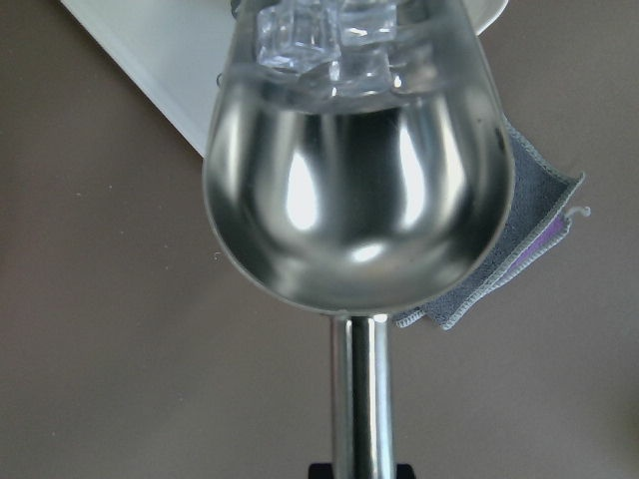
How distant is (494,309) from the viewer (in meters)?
0.313

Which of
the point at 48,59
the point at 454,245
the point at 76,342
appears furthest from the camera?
the point at 76,342

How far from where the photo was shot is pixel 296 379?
31.5 cm

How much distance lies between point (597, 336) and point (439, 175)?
25.0cm

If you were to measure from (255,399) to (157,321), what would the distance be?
85 mm

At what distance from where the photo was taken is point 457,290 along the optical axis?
0.300 meters

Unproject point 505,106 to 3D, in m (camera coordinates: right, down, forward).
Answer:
(0.119, -0.085, 0.297)

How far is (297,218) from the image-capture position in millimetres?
135

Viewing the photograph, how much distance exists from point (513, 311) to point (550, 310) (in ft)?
0.084

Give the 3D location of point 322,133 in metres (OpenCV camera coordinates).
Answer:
(0.001, -0.031, 0.138)

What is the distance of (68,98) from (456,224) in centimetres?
26.3

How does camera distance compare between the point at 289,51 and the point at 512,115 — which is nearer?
the point at 289,51

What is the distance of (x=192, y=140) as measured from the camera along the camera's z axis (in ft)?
0.953

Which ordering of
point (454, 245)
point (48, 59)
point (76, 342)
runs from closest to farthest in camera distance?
point (454, 245)
point (48, 59)
point (76, 342)

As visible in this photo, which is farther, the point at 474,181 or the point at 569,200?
the point at 569,200

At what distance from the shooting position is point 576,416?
1.064ft

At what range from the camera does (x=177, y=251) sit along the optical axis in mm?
303

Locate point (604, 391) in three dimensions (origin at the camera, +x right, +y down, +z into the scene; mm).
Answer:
(199, 108, 323)

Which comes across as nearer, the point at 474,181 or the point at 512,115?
the point at 474,181

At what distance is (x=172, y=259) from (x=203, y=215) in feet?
0.119

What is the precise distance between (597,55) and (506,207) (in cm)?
18.3

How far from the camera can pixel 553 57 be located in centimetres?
29.4

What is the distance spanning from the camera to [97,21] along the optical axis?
0.281 meters
